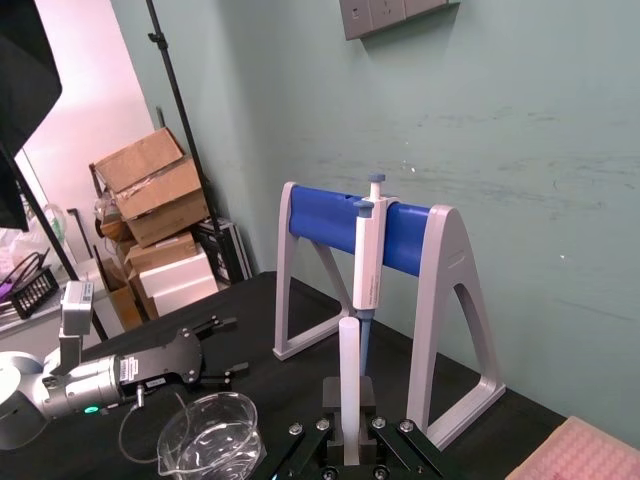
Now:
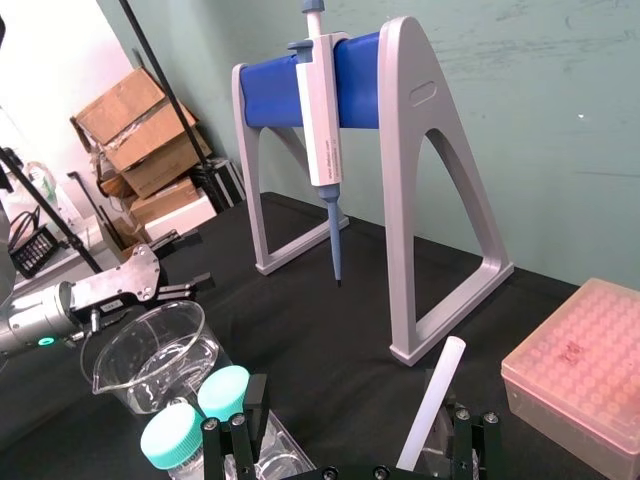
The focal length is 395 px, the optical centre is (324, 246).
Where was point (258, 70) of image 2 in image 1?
[310, 194]
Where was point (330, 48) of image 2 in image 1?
[385, 209]
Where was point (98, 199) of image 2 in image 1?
[93, 238]
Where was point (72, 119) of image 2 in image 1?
[91, 166]
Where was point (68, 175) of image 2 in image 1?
[67, 211]
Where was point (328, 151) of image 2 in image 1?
[372, 284]
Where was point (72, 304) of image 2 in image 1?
[122, 378]
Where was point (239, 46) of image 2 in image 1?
[265, 131]
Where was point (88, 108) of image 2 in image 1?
[108, 158]
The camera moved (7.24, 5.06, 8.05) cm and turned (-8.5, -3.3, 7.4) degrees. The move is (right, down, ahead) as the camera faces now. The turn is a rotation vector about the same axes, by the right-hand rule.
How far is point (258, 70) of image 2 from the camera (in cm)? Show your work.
In image 1: (310, 194)
Lens distortion: small
With the camera's turn undone = (310, 194) rotated by (8.5, 3.3, -7.4) degrees = (322, 134)
Parallax in x = 322 - 258 = 64 px
Pixels from centre = 322 - 324 = -2 px
Depth = (focal length × move right - pixels from centre × move ahead) / parallax = (395 × 7.24 - (-2) × 8.05) / 64 = (2859.8 - (-16.1)) / 64 = 2875.9 / 64 = 44.9 cm
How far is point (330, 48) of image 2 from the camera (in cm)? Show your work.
In image 1: (385, 209)
Lens distortion: small
With the camera's turn undone = (385, 209) rotated by (8.5, 3.3, -7.4) degrees = (401, 139)
Parallax in y = 139 - 48 = 91 px
Pixels from centre = 139 - 246 = -107 px
Depth = (focal length × move down - pixels from centre × move ahead) / parallax = (395 × 5.06 - (-107) × 8.05) / 91 = (1998.7 - (-861.35)) / 91 = 2860.05 / 91 = 31.4 cm
